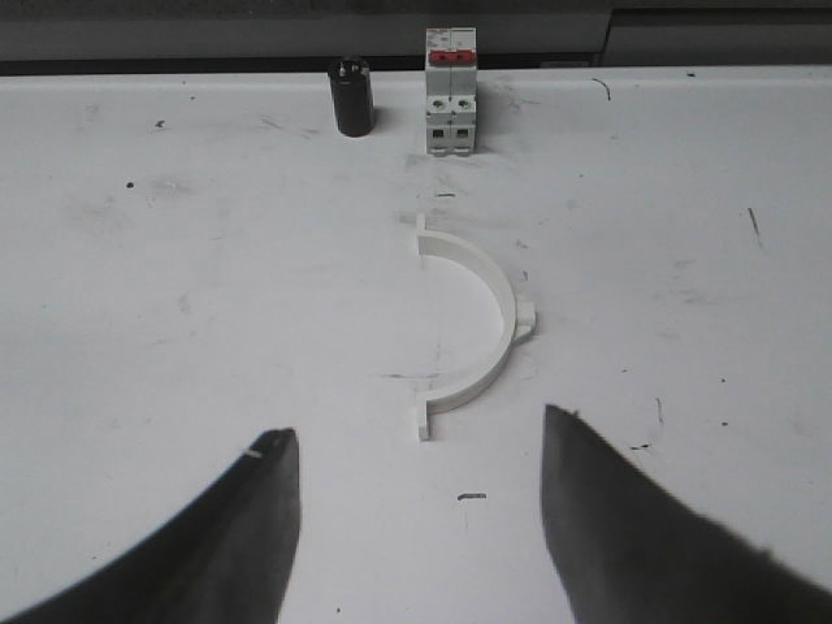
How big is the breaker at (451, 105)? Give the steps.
Actual span ≈ 8.4 cm
Edges: (451, 29), (451, 152)
Apparent span = 152 - 29 = 123 px
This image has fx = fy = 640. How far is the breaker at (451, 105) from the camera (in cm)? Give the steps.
Distance = focal length × actual span / apparent span = 640 × 8.4 / 123 = 43.7 cm
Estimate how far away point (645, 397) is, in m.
0.374
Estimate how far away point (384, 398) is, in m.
0.381
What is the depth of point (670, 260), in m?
0.423
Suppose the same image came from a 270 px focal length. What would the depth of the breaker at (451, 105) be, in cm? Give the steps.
Distance = focal length × actual span / apparent span = 270 × 8.4 / 123 = 18.4 cm
